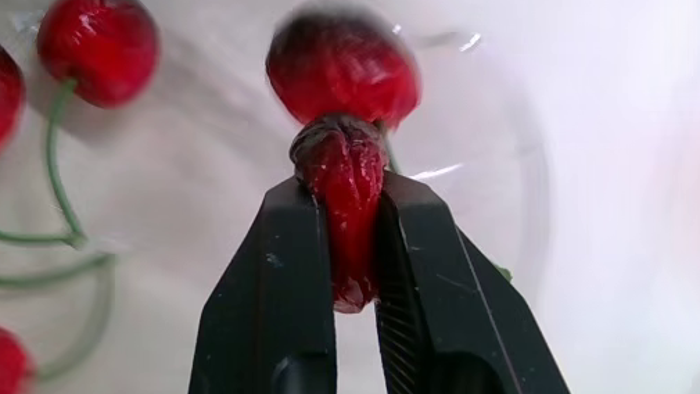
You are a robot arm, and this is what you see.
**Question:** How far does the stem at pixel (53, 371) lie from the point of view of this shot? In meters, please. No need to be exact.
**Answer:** 0.14 meters

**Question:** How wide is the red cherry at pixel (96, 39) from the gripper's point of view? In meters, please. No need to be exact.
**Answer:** 0.03 meters

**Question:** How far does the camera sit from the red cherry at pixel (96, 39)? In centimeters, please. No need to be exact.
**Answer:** 13 centimeters

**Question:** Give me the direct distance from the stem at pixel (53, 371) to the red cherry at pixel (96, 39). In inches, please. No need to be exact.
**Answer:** 3 inches

